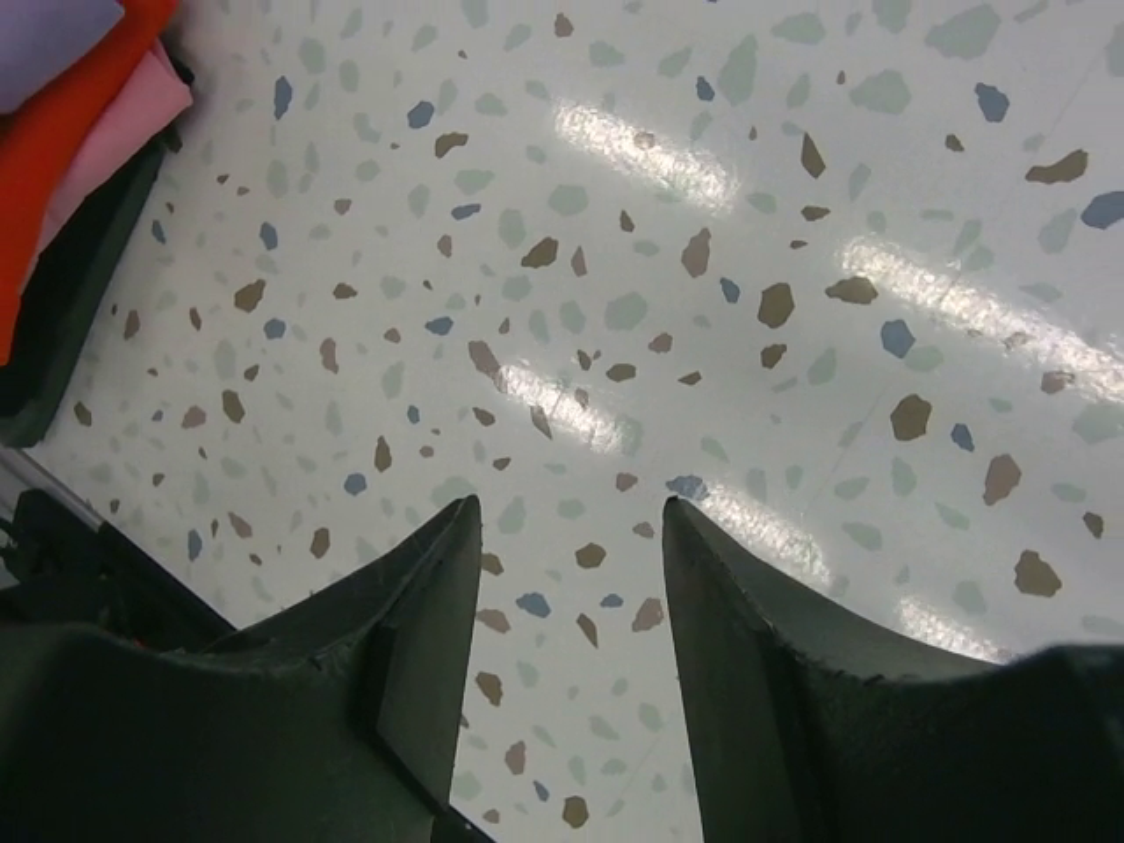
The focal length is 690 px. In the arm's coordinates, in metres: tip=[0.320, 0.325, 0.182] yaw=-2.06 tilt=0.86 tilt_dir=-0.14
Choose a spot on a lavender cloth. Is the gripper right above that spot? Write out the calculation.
Lavender cloth: pixel (72, 27)
Going straight down, the gripper lands at: (714, 441)
Error right in the image: about -0.288 m
Error up in the image: about 0.191 m
Image right, in the arm's axes = (cos(yaw), sin(yaw)) = (cos(-2.06), sin(-2.06)) = (-0.470, -0.883)
Image up, in the arm's axes = (-sin(yaw), cos(yaw)) = (0.883, -0.470)
Move = error right * image right + error up * image up = -0.288 * (-0.470, -0.883) + 0.191 * (0.883, -0.470) = (0.304, 0.165) m
New position = tip + move = (0.320, 0.325) + (0.304, 0.165) = (0.624, 0.490) m
Length of the move = sqrt(0.304^2 + 0.165^2) = 0.346 m
Lined up (within 0.02 m)? 0.346 >= 0.02, so no
